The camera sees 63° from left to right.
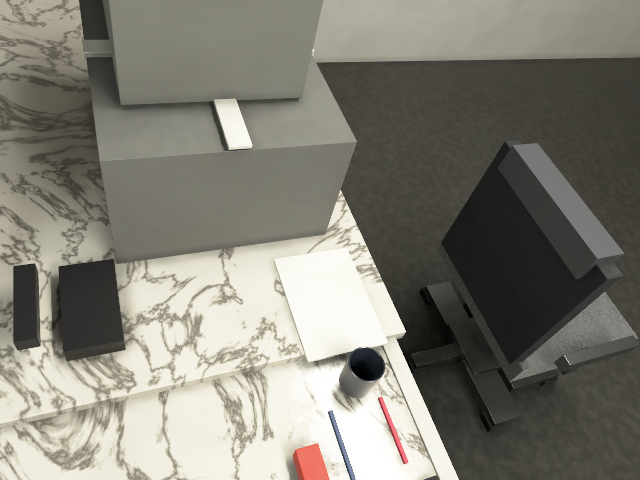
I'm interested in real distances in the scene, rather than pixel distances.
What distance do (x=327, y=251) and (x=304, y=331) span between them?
303mm

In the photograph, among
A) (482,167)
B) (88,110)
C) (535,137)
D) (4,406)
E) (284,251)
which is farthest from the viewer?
(535,137)

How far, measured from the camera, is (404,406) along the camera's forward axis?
56.86 inches

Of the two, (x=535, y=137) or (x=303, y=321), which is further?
(x=535, y=137)

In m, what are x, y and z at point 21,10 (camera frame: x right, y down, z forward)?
(-1.218, -0.936, 2.127)

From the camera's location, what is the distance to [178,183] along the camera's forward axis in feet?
4.33

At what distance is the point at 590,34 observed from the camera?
4.39 meters

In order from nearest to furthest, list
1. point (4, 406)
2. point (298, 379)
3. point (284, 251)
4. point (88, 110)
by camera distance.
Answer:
point (4, 406) → point (298, 379) → point (284, 251) → point (88, 110)

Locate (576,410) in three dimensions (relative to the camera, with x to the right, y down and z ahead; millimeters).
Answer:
(1187, 789, 2413)

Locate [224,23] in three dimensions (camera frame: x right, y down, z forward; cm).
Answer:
(-22.1, -50.1, 120.6)

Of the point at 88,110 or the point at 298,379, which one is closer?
the point at 298,379

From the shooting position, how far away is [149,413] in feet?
4.25

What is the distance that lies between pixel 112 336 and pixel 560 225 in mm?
1251

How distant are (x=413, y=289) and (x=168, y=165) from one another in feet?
5.51

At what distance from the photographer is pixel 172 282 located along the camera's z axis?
1499 mm

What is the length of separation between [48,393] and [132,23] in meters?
0.88

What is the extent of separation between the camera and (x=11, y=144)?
66.49 inches

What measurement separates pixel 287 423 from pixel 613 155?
344.7cm

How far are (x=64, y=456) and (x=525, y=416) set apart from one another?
191.6 cm

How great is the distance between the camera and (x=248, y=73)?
1.34m

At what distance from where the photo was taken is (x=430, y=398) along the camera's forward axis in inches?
90.53

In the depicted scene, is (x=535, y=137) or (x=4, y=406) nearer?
(x=4, y=406)

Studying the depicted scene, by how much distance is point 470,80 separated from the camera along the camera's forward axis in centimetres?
399.5
